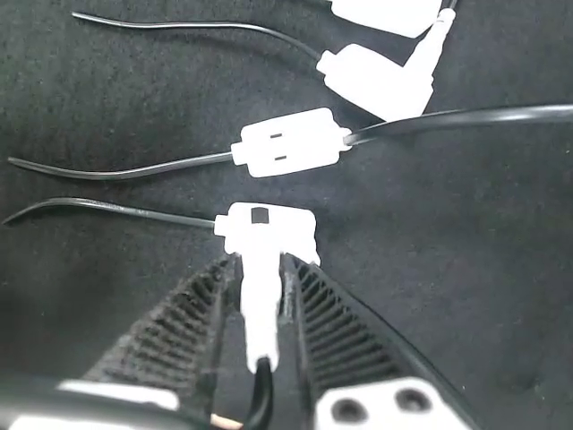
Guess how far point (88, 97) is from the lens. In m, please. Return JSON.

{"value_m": 0.224}

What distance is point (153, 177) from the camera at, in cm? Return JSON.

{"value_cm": 23.4}

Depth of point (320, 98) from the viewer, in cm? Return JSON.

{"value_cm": 22.2}

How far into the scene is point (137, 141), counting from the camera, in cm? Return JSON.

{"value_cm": 22.9}

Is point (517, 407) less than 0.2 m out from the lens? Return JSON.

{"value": false}

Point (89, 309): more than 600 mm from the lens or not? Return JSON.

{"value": false}

